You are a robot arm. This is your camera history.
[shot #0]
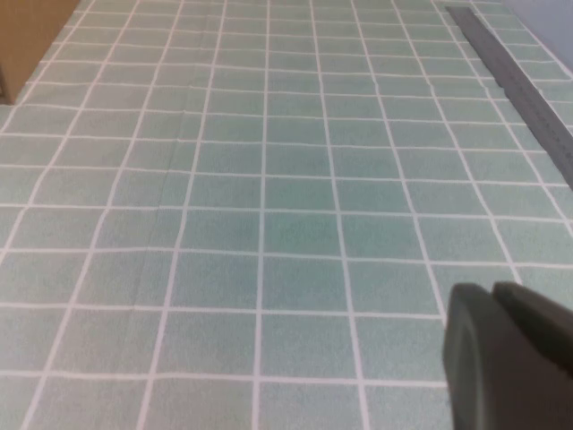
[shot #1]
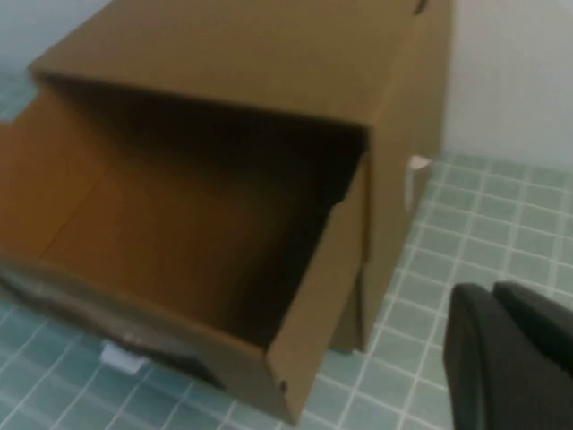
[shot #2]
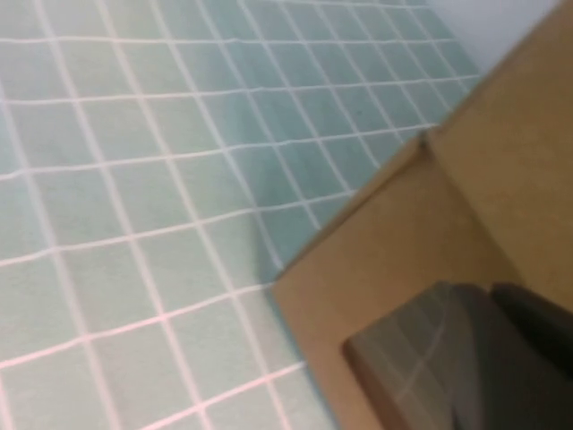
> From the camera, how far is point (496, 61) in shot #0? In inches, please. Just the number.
20.5
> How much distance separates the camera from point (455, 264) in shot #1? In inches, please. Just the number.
23.8
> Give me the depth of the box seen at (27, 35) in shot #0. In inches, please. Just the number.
17.8
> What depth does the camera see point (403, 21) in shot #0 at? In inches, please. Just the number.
23.2
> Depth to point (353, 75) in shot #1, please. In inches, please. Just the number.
15.0
